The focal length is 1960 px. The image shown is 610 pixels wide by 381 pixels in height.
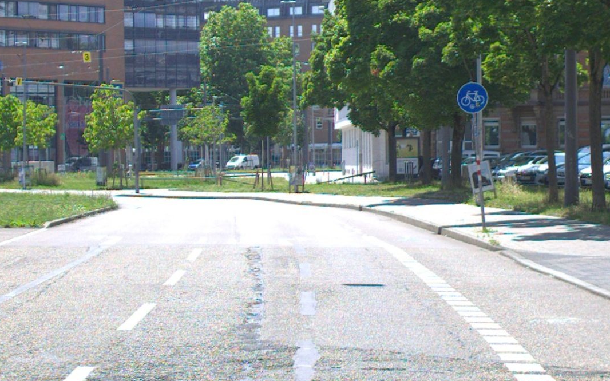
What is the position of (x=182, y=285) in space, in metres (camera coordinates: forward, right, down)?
(22.06, -1.37, 1.06)

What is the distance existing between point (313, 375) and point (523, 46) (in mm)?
41185

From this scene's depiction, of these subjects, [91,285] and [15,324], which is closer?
[15,324]

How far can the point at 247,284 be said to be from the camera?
22.2m

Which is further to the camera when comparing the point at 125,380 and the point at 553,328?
the point at 553,328

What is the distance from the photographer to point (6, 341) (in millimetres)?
15620

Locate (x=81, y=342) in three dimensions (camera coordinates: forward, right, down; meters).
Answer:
(15.45, -1.76, 1.19)

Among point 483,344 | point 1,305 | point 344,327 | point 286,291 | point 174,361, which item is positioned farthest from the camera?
point 286,291

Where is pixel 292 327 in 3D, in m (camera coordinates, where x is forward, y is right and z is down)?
(16.83, -0.11, 1.17)

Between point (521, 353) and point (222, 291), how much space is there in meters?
6.67

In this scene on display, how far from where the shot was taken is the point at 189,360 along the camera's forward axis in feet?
47.1

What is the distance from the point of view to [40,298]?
65.4ft

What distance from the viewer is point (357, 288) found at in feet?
72.5

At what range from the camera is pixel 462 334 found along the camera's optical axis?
1663 centimetres

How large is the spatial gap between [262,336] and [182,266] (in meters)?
9.25

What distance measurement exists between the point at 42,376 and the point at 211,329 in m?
3.50

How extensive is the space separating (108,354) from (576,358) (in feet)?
11.5

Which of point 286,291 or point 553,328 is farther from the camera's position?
point 286,291

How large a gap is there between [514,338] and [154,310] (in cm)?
389

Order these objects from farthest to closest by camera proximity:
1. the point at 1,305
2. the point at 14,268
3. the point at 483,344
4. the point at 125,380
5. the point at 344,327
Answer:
the point at 14,268
the point at 1,305
the point at 344,327
the point at 483,344
the point at 125,380

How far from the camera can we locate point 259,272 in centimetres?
2444

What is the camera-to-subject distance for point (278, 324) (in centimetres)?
1731

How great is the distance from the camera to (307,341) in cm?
1580
